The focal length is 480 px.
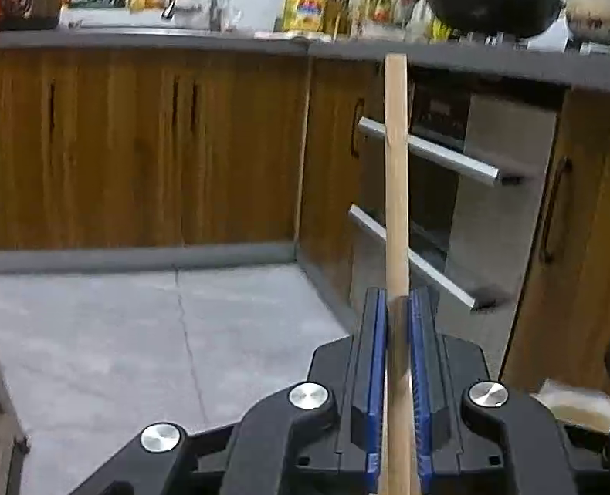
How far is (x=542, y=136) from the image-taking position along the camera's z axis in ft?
1.90

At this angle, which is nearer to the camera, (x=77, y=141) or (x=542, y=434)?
(x=542, y=434)

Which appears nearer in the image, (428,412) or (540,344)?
(428,412)

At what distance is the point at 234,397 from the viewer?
107.1 cm

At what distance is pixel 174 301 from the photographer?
1.43 meters

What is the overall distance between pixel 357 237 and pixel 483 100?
0.57 metres

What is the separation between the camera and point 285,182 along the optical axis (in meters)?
1.60

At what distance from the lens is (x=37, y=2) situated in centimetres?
122.3

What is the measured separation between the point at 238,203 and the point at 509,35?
3.269 ft

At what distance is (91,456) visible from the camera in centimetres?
83.4

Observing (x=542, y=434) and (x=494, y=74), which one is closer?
(x=542, y=434)

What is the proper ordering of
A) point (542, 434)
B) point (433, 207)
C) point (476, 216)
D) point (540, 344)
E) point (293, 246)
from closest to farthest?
point (542, 434) < point (540, 344) < point (476, 216) < point (433, 207) < point (293, 246)

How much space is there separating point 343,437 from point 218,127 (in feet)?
4.81

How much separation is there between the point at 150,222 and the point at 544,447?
1.55m

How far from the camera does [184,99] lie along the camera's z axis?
54.68 inches

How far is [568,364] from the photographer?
0.56 m

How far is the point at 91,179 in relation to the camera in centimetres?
139.0

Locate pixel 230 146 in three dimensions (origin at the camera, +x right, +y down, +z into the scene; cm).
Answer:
(-24.4, -31.6, 149.5)

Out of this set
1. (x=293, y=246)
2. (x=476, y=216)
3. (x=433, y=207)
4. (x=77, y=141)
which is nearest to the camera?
(x=476, y=216)

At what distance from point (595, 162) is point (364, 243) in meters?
0.71

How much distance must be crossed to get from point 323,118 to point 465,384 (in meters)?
1.34

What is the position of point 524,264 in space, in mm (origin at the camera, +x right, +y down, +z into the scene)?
(317, 31, 641)

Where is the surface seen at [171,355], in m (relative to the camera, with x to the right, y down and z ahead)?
(-0.352, 0.284, 1.191)
